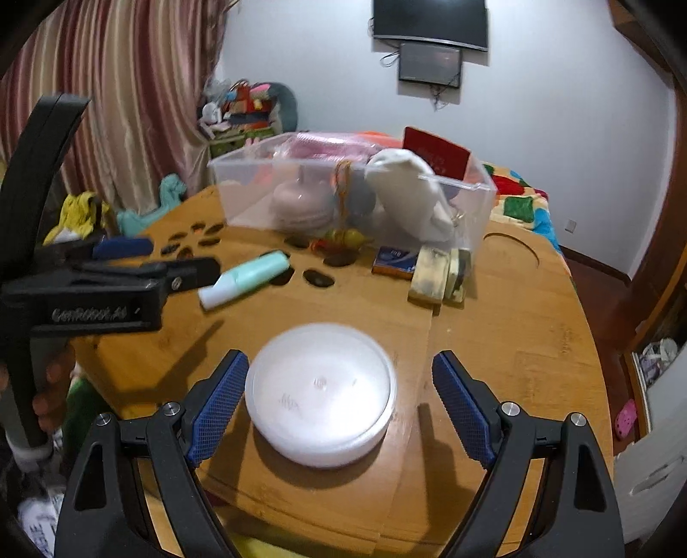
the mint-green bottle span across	22 millimeters.
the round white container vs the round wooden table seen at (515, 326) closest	The round white container.
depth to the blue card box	201 millimeters.
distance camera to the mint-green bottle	179 millimeters.
